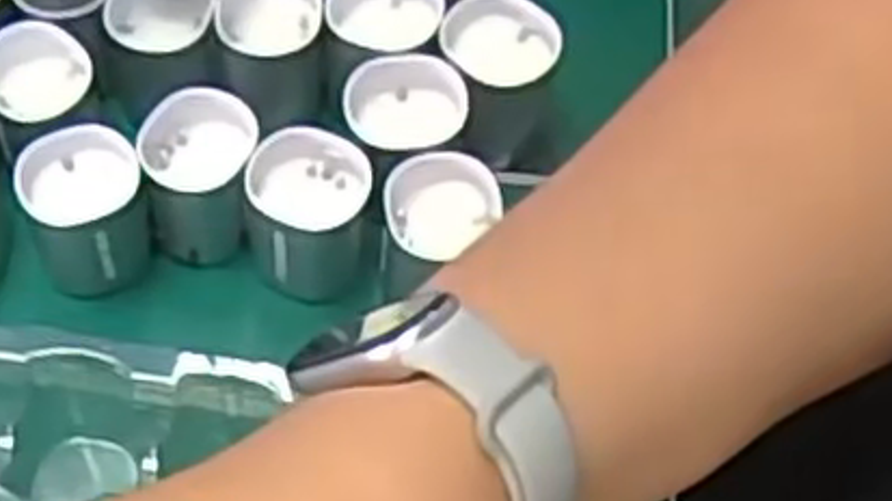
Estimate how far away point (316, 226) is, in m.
0.357
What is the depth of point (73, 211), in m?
0.360
